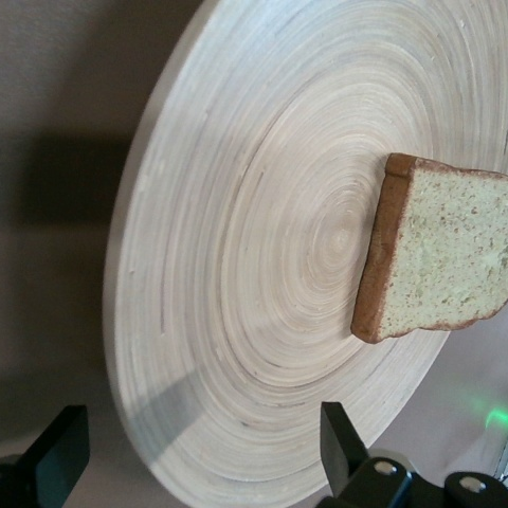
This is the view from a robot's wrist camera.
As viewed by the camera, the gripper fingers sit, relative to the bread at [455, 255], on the left.
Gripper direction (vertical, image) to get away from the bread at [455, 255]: down.
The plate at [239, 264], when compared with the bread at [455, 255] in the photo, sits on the left.
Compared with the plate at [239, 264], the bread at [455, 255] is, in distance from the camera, farther.
